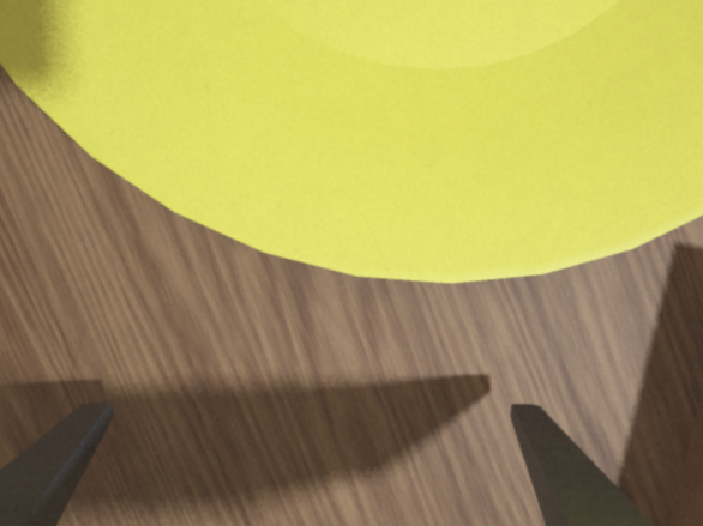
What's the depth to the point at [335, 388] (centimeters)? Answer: Estimated at 16.4 cm.
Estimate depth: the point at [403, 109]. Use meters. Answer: About 0.151 m from the camera.
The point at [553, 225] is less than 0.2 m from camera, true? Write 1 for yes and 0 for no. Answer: 1
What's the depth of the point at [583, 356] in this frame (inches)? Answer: 6.5 in.
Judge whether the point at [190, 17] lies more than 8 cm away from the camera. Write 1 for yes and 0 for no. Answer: 1
